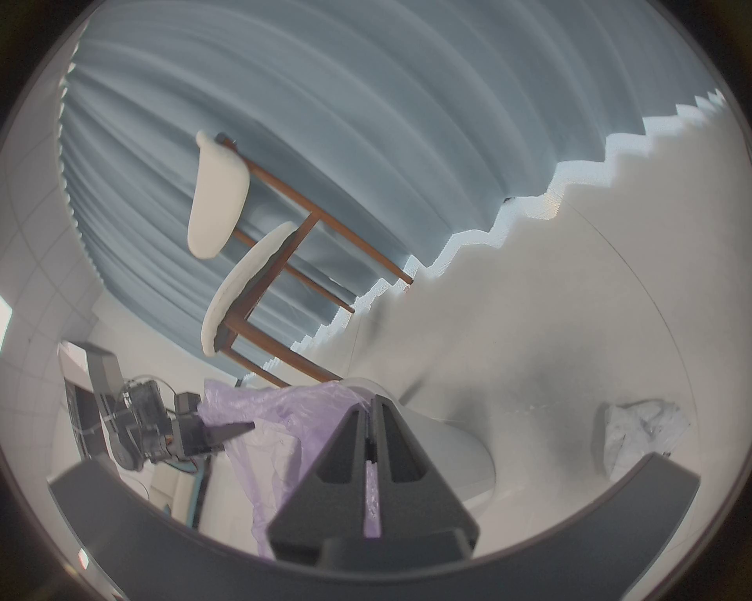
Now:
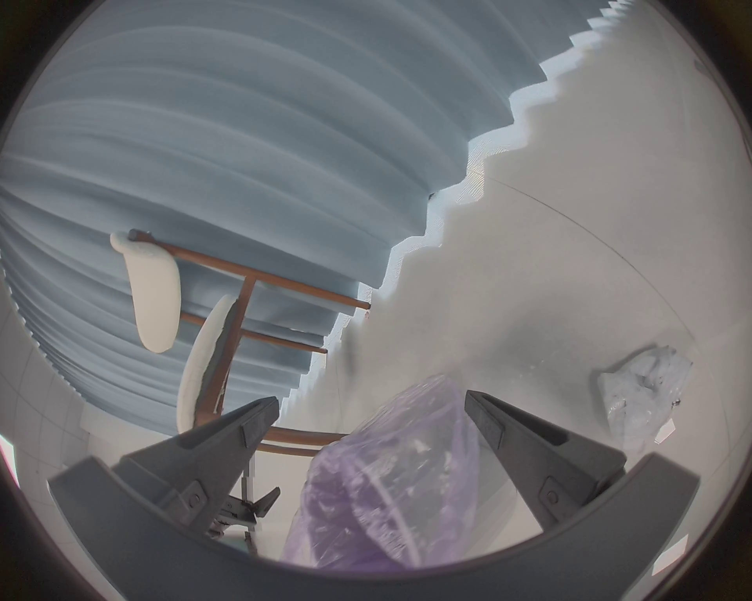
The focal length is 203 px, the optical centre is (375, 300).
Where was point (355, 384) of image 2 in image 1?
[372, 348]
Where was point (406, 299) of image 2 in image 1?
[451, 286]
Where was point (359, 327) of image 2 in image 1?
[394, 298]
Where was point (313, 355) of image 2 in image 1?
[340, 310]
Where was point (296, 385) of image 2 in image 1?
[312, 334]
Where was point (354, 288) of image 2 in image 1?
[403, 260]
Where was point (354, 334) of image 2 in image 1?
[386, 304]
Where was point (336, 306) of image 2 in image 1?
[381, 270]
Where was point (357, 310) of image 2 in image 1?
[399, 281]
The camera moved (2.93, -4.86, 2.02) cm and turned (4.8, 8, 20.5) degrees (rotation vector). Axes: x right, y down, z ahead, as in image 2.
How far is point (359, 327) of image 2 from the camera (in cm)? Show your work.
In image 1: (394, 298)
Lens distortion: small
With the camera's turn undone = (394, 298) rotated by (-4.8, -8, -20.5) degrees = (367, 313)
Shift in y = 313 - 327 = -14 px
Pixels from centre = 313 - 300 = 13 px
Depth = (focal length * move down - pixels from centre * move ahead) / shift = (203 * (-4.86) - 13 * 2.02) / (-14) = (-986.58 - 26.26) / (-14) = -1012.84 / (-14) = 72.3 cm
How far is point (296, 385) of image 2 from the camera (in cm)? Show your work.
In image 1: (312, 334)
Lens distortion: small
With the camera's turn undone = (312, 334) rotated by (-4.8, -8, -20.5) degrees = (299, 381)
Shift in y = 381 - 385 = -4 px, too small to triangulate
Depth by eye ~ 98.6 cm
